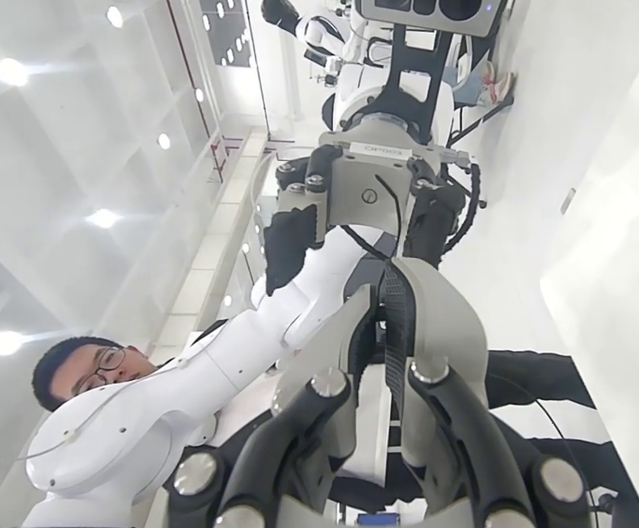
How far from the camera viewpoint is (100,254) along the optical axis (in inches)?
192.53

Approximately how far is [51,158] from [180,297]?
7.241 ft

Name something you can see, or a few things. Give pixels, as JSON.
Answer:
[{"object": "zip tie", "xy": [398, 208]}]

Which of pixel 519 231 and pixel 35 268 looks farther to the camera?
pixel 35 268

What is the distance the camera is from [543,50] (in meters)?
1.677

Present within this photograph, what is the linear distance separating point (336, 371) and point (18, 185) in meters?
5.035

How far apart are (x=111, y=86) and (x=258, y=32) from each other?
2323 millimetres

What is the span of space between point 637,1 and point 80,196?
5.183m

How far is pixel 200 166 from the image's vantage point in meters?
6.438

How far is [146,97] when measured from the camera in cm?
543.2

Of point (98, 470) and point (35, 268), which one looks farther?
point (35, 268)

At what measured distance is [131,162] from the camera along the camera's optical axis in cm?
529.9

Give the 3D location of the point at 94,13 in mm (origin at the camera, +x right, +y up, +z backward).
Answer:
(-2470, 2833, -4779)

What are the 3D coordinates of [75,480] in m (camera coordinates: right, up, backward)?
(-0.240, -0.222, -0.401)

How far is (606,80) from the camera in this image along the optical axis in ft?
3.998

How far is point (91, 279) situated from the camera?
4779 millimetres

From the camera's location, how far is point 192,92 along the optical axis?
20.910 ft

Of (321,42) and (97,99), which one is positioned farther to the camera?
(97,99)
